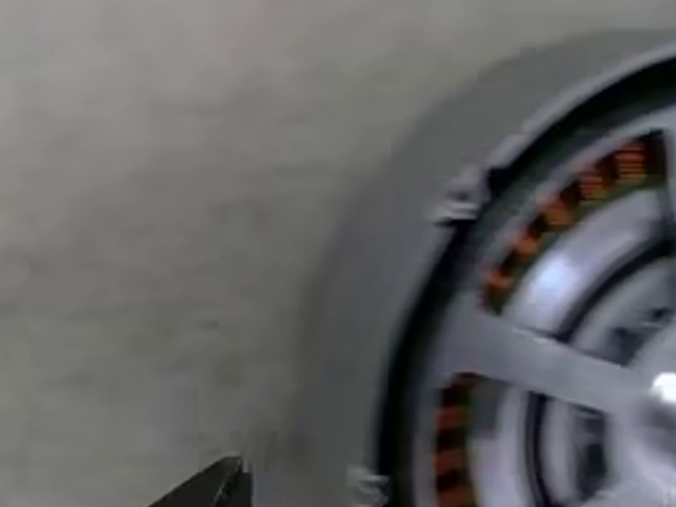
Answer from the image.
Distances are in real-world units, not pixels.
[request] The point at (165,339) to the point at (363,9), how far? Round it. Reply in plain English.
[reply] That's roughly 2 inches.
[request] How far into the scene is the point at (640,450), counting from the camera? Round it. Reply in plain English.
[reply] It's 5 inches away.
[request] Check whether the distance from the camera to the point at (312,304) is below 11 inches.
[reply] Yes.
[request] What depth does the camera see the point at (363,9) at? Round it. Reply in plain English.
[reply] Close to 5 inches.
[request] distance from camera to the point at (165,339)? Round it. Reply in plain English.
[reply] About 5 inches.
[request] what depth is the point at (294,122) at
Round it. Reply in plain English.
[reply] It's 5 inches away.
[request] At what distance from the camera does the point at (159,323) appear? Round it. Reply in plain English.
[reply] About 5 inches.
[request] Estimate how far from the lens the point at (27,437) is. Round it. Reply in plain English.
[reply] About 5 inches.
